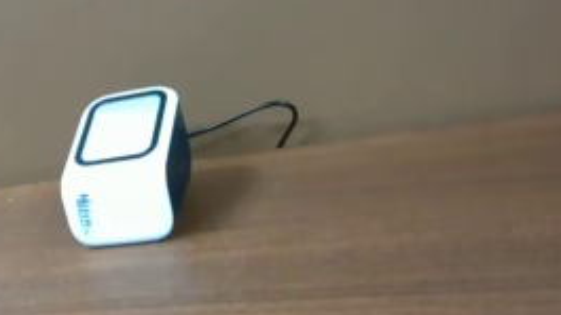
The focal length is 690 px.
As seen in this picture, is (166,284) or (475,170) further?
(475,170)

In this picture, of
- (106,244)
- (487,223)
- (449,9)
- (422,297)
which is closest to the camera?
(422,297)

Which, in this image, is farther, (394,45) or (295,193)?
(394,45)

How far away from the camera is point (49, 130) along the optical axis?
0.667 m

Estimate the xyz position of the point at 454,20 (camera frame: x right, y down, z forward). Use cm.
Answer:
(13.6, -11.0, 58.8)

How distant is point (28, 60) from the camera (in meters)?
0.635

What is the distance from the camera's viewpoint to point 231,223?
529mm

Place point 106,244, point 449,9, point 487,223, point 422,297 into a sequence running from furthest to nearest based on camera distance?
point 449,9 > point 106,244 > point 487,223 > point 422,297

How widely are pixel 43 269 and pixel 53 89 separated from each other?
203mm

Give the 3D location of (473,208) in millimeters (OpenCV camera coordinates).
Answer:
(127, 35, 488)

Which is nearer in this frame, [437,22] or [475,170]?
[475,170]

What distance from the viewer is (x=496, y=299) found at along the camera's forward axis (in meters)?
0.399

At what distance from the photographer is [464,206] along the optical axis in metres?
0.492

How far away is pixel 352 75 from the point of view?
61.5 cm

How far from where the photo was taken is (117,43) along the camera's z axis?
621 mm

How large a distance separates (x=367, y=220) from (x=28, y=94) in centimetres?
36.0

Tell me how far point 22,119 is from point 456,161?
40.8 centimetres

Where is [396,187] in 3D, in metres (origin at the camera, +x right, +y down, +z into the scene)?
(0.084, 0.023, 0.535)

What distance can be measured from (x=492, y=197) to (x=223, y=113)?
0.254 meters

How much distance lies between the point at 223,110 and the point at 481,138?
0.728 feet

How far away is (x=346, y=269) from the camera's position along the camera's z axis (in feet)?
1.470

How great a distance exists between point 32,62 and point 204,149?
185 mm

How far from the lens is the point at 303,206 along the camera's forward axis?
0.533 m
